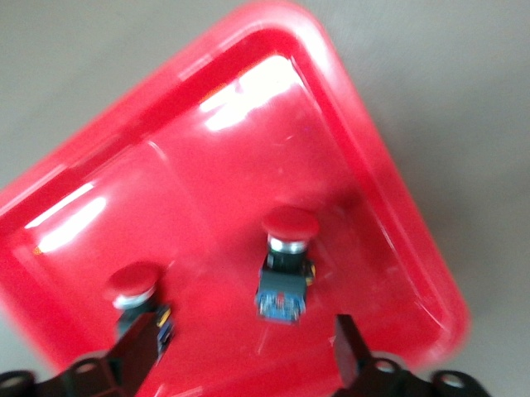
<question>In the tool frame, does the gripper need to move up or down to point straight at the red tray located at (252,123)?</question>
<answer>up</answer>
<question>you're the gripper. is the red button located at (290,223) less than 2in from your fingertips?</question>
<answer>No</answer>
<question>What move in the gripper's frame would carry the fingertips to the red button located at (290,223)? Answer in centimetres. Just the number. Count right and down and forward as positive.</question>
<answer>[2.6, -4.2, 6.3]</answer>
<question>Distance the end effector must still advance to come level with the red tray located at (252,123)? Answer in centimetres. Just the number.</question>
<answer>7.0</answer>
